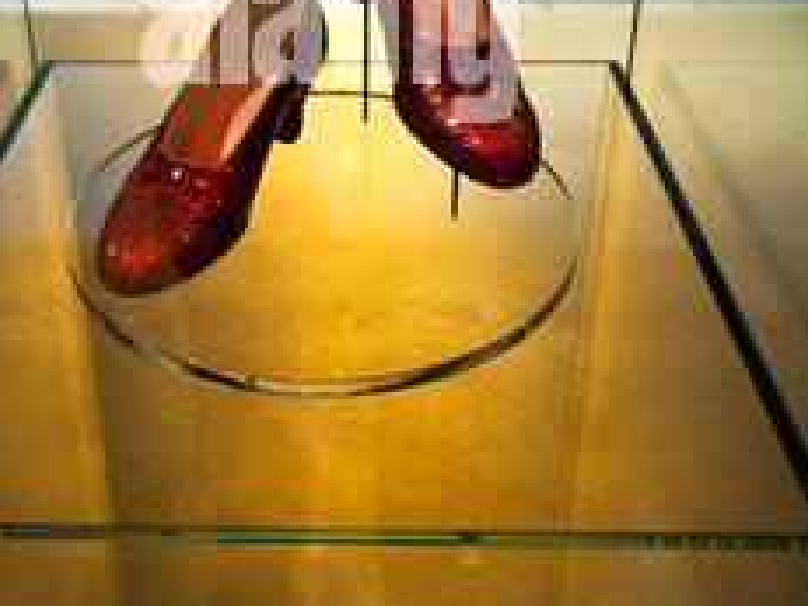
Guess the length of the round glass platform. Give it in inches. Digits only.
12.0
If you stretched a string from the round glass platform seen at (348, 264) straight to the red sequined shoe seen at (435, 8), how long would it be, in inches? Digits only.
6.6
